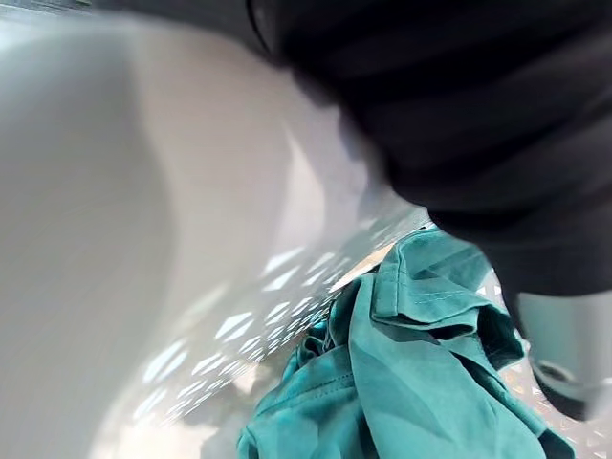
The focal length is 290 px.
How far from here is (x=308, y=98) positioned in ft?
0.20

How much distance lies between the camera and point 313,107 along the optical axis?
2.45 inches

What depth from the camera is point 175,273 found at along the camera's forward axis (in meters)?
0.04

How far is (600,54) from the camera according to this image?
0.05 metres

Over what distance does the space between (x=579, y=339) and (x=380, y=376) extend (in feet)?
0.29

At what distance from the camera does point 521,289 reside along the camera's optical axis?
0.269 ft

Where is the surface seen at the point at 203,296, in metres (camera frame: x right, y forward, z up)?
(-0.018, 0.048, -0.010)

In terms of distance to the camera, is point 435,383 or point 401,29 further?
point 435,383

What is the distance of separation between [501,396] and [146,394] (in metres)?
0.16

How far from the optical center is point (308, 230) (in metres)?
0.05

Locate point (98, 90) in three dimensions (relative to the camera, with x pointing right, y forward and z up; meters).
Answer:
(-0.034, 0.046, 0.024)

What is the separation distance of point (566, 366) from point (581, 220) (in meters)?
0.07

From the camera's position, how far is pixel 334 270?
0.10m

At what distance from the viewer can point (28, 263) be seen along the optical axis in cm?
2.9

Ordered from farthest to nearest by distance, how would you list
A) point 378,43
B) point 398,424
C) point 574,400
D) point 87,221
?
point 398,424, point 574,400, point 378,43, point 87,221

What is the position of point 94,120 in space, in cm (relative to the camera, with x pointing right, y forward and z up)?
(-3.5, 4.6, 1.9)

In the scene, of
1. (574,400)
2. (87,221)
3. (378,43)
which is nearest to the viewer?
(87,221)

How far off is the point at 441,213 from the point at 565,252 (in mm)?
28

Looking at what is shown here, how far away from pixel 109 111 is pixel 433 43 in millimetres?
55

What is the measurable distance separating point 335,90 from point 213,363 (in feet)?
0.34

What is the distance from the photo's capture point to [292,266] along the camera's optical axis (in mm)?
71

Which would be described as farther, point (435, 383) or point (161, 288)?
point (435, 383)

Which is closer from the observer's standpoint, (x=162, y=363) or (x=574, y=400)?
(x=162, y=363)
